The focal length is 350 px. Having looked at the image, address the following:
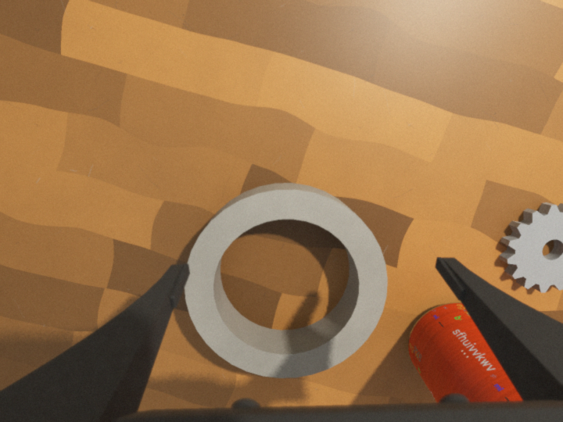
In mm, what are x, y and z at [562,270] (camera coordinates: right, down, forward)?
(162, 34, 200)

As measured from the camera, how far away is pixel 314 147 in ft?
0.618

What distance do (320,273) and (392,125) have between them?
0.305 feet

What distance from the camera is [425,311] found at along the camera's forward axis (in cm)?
21.1

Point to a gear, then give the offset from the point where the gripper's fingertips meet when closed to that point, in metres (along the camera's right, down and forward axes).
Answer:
[532,246], offset (0.131, 0.000, 0.070)

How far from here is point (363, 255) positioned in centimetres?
17.7

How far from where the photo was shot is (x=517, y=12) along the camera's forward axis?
176 millimetres

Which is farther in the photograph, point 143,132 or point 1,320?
point 1,320

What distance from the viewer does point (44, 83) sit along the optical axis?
0.178 meters

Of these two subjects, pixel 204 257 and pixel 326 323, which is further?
pixel 326 323

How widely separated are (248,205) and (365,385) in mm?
144

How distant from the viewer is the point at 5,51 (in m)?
0.175

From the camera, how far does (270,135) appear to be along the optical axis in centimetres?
18.7

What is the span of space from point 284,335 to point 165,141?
13.0 centimetres

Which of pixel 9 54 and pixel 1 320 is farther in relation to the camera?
pixel 1 320

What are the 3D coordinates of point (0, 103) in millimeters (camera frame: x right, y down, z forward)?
(-146, -56, 180)

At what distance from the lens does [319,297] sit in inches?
8.18
